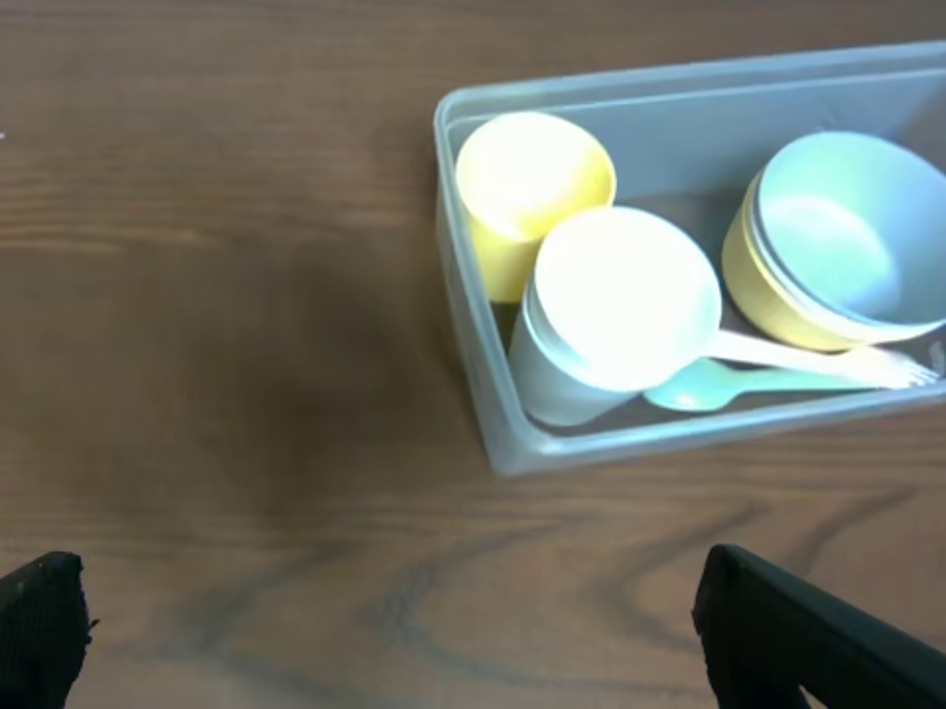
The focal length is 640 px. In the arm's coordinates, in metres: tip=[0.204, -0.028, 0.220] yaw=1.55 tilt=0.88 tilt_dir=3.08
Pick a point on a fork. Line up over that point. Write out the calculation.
Fork: at (879, 367)
Where the gripper would land: (351, 623)
Error right in the picture ≈ 0.292 m
Error up in the picture ≈ 0.134 m
Picture right, in the arm's axes = (cos(yaw), sin(yaw)) = (cos(1.55), sin(1.55)) = (0.021, 1.000)
Picture up, in the arm's axes = (-sin(yaw), cos(yaw)) = (-1.000, 0.021)
Move = error right · picture right + error up · picture up = 0.292 · (0.021, 1.000) + 0.134 · (-1.000, 0.021) = (-0.128, 0.295) m
New position = tip + move = (0.204, -0.028) + (-0.128, 0.295) = (0.076, 0.267) m
Distance to move = √((-0.128)² + 0.295²) = 0.322 m
Lined up already (within 0.02 m)? 0.322 ≥ 0.02, so no
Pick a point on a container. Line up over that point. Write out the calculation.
Container: at (692, 125)
Where the gripper would land: (351, 623)
Error right in the picture ≈ 0.183 m
Error up in the picture ≈ 0.256 m
Picture right, in the arm's axes = (cos(yaw), sin(yaw)) = (cos(1.55), sin(1.55)) = (0.021, 1.000)
Picture up, in the arm's axes = (-sin(yaw), cos(yaw)) = (-1.000, 0.021)
Move = error right · picture right + error up · picture up = 0.183 · (0.021, 1.000) + 0.256 · (-1.000, 0.021) = (-0.252, 0.188) m
New position = tip + move = (0.204, -0.028) + (-0.252, 0.188) = (-0.048, 0.160) m
Distance to move = √((-0.252)² + 0.188²) = 0.314 m
Lined up already (within 0.02 m)? 0.314 ≥ 0.02, so no
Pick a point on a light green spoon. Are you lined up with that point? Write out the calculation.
Light green spoon: at (710, 383)
Where the gripper would land: (351, 623)
Error right in the picture ≈ 0.197 m
Error up in the picture ≈ 0.126 m
Picture right, in the arm's axes = (cos(yaw), sin(yaw)) = (cos(1.55), sin(1.55)) = (0.021, 1.000)
Picture up, in the arm's axes = (-sin(yaw), cos(yaw)) = (-1.000, 0.021)
Move = error right · picture right + error up · picture up = 0.197 · (0.021, 1.000) + 0.126 · (-1.000, 0.021) = (-0.122, 0.200) m
New position = tip + move = (0.204, -0.028) + (-0.122, 0.200) = (0.082, 0.172) m
Distance to move = √((-0.122)² + 0.200²) = 0.234 m
Lined up (within 0.02 m)? 0.234 ≥ 0.02, so no
